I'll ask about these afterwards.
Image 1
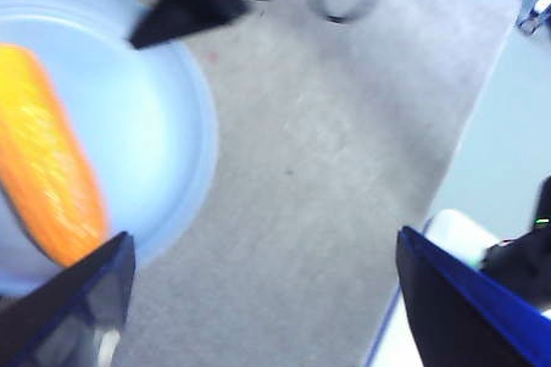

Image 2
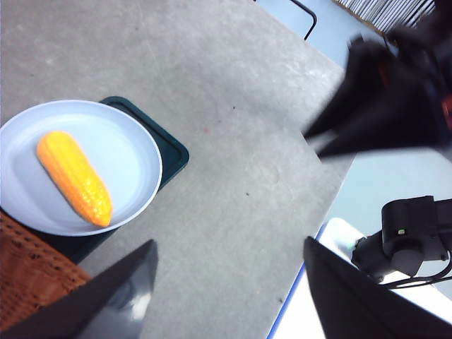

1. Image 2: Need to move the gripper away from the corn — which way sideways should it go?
right
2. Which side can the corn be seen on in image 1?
left
